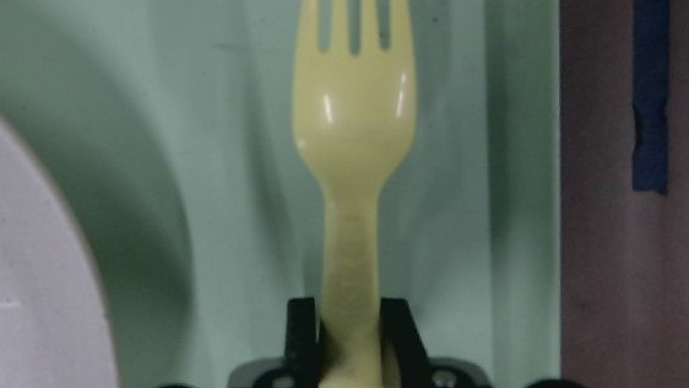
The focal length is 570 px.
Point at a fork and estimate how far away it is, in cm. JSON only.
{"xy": [353, 98], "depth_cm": 14.0}
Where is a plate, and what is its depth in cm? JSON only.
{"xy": [12, 341], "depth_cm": 15.6}
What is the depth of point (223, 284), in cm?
16.0
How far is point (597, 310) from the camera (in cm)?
16.7
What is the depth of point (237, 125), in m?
0.154
